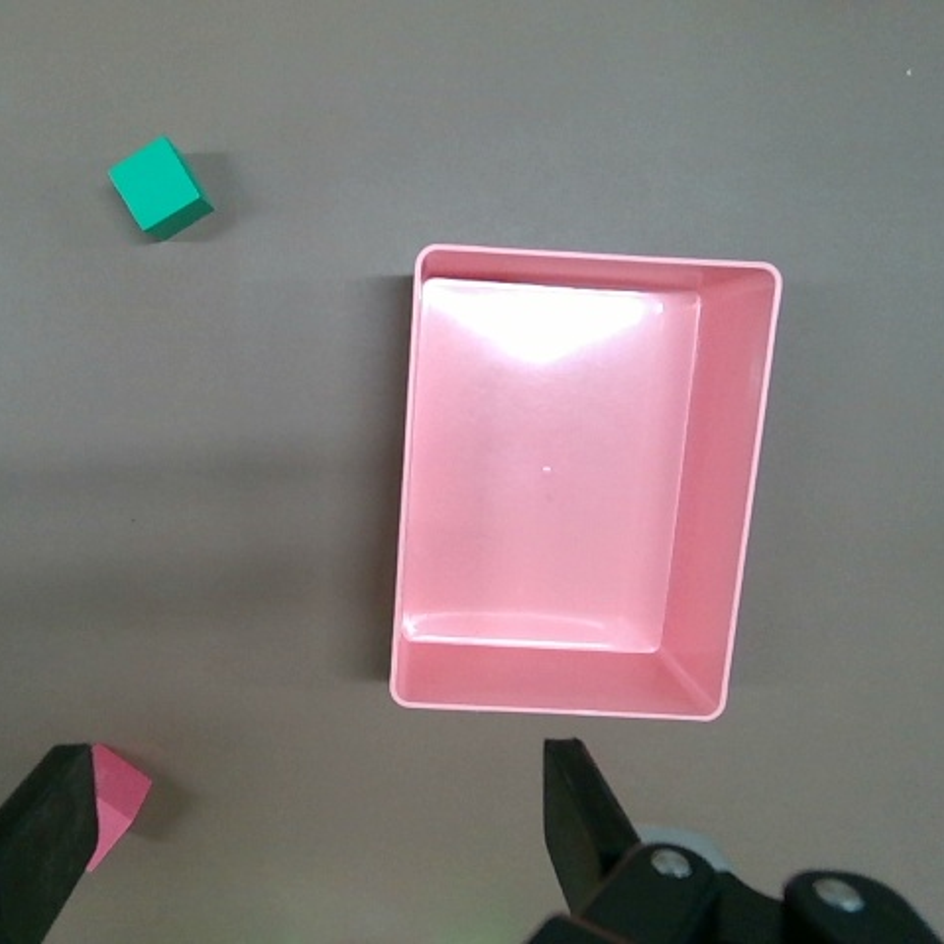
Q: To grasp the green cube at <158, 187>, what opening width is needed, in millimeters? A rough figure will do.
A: 53 millimeters
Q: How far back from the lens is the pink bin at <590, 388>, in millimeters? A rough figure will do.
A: 604 millimeters
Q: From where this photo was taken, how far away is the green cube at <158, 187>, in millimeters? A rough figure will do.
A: 533 millimeters
